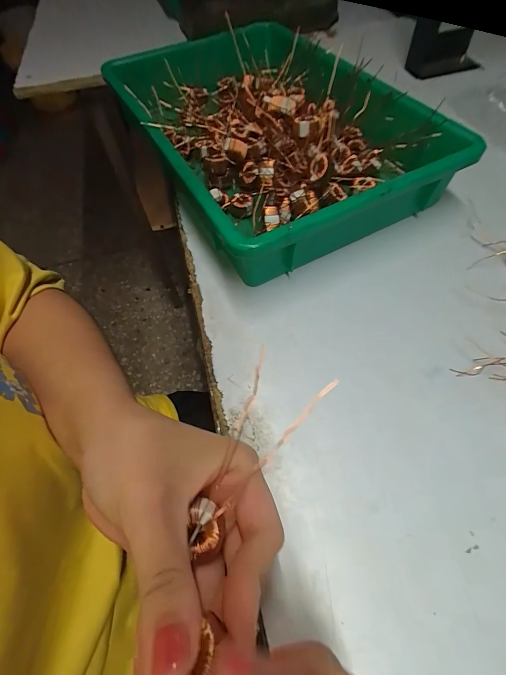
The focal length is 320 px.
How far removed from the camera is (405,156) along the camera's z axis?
0.318m

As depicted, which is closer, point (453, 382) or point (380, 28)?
point (453, 382)

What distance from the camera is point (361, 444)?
0.218 m

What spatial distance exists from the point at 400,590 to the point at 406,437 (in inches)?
3.34

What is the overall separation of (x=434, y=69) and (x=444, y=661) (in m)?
0.635

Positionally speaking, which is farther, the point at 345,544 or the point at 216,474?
the point at 345,544

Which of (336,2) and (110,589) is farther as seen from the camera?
(336,2)

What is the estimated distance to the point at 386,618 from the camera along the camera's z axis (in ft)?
0.554

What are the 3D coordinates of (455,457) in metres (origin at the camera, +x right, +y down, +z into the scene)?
(0.131, 0.077, 0.209)

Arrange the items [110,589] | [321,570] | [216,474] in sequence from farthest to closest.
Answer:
[110,589], [321,570], [216,474]

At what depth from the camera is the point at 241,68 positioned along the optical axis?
398mm

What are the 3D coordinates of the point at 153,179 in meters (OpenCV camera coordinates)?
(-0.229, -0.365, 0.750)

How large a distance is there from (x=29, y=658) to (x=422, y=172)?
39.7 cm

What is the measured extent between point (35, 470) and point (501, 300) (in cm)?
34.2

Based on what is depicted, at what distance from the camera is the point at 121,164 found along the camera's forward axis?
2.459 ft

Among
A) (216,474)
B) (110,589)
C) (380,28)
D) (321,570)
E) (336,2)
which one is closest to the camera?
(216,474)

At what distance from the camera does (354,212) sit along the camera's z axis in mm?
251

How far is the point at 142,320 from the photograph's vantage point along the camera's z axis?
1.166 metres

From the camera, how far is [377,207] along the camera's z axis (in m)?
0.261

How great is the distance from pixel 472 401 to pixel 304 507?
137 millimetres

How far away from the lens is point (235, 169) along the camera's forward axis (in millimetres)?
332

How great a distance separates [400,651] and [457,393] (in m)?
0.152

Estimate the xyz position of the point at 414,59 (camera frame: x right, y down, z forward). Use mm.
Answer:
(220, -376, 440)
